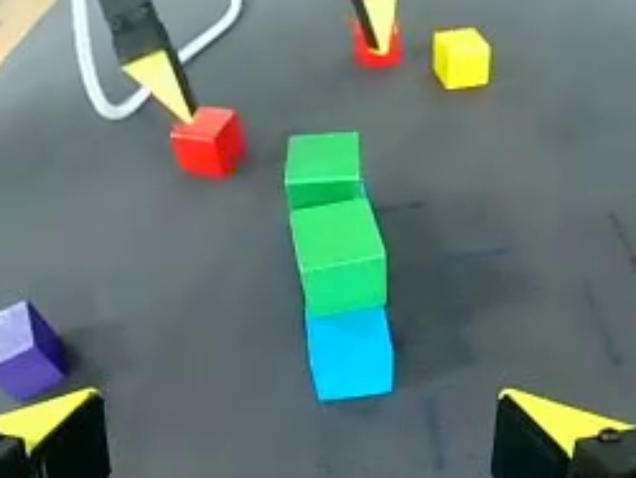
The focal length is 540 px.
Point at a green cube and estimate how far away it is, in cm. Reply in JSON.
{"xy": [339, 247], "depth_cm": 18.5}
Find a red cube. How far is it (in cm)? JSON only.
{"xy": [209, 146], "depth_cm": 29.5}
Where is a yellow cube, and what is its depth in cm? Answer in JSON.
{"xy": [459, 49], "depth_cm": 33.4}
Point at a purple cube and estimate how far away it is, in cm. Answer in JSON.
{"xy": [24, 354], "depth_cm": 20.1}
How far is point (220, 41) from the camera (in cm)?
44.5
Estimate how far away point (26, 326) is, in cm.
20.9
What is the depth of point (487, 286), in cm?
23.7
